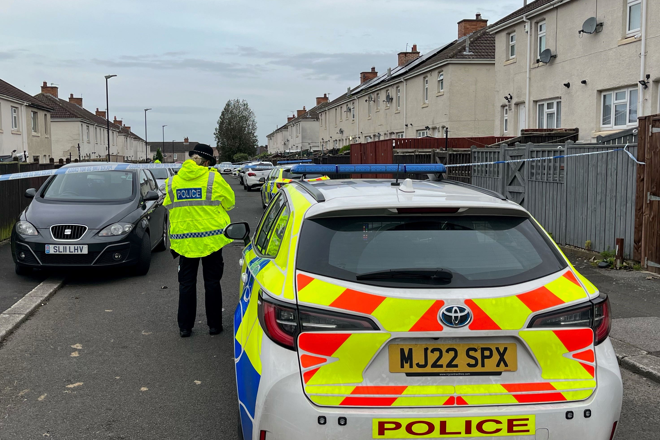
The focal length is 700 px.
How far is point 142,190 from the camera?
35.3 feet

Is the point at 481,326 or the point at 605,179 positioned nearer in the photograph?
the point at 481,326

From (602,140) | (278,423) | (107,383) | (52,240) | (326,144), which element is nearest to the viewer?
(278,423)

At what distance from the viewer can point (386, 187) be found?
12.9ft

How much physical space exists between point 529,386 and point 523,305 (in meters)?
0.35

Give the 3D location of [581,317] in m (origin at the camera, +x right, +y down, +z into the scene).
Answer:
(1.11, 0.43, 3.15)

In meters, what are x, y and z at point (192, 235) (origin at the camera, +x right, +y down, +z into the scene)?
(-1.25, 0.14, 6.30)

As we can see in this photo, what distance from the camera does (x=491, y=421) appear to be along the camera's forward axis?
2.96 meters

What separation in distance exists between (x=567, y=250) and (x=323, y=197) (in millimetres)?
9066

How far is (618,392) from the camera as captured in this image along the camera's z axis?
3178 millimetres

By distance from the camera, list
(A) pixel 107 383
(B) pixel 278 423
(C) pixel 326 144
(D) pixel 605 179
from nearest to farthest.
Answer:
1. (B) pixel 278 423
2. (A) pixel 107 383
3. (D) pixel 605 179
4. (C) pixel 326 144

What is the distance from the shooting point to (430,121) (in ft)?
117

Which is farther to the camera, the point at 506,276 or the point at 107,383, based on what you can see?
the point at 107,383

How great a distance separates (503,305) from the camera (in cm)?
305

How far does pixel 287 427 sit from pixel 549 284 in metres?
1.33

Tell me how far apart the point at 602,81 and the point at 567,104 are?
206cm

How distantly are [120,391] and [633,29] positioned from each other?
18342 millimetres

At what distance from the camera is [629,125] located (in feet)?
63.1

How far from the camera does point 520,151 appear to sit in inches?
557

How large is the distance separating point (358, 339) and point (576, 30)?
69.4 ft

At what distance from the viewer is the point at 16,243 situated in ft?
29.4

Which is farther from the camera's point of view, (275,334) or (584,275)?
(584,275)

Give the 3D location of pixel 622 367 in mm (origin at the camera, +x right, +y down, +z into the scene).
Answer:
(2335, 1178, 5704)
